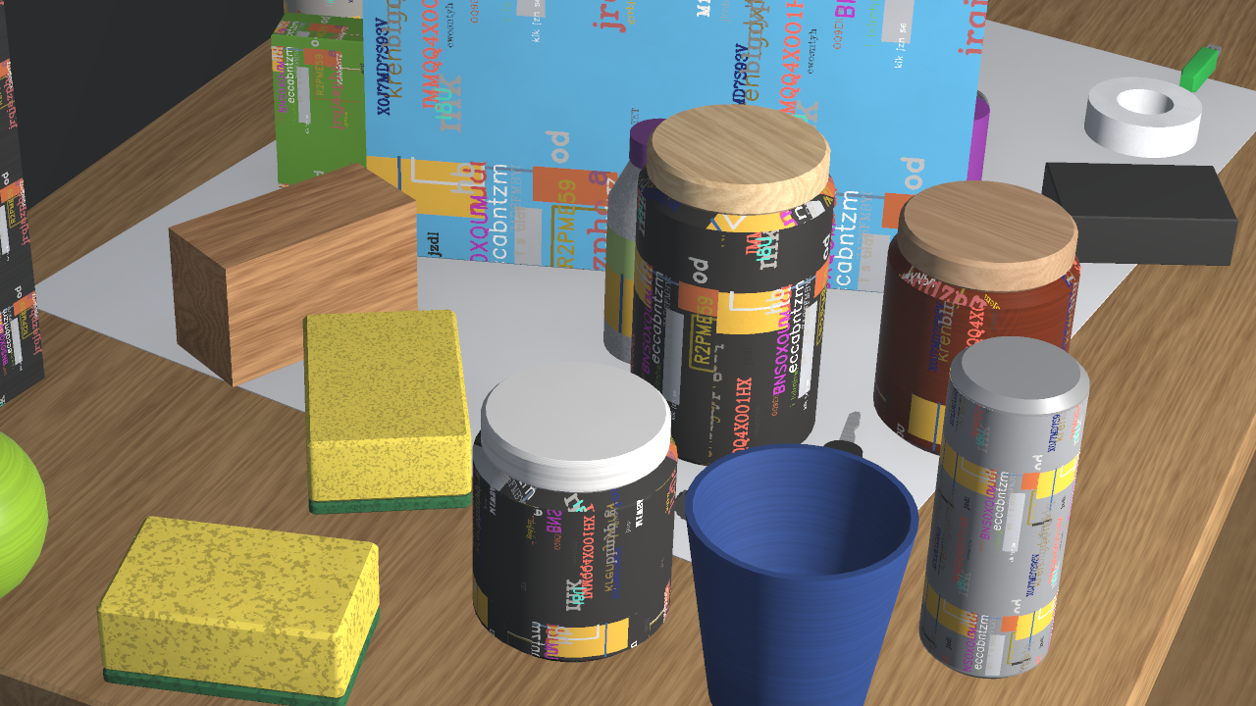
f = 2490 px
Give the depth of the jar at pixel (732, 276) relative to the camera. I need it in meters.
1.06m
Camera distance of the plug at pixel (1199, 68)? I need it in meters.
1.46m
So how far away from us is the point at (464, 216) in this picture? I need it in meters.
1.25m
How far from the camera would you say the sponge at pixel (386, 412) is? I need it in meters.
1.08m
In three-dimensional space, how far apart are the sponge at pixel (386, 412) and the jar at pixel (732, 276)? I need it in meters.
0.16m
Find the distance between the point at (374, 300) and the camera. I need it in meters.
1.19m
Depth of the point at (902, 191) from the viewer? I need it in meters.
1.22m
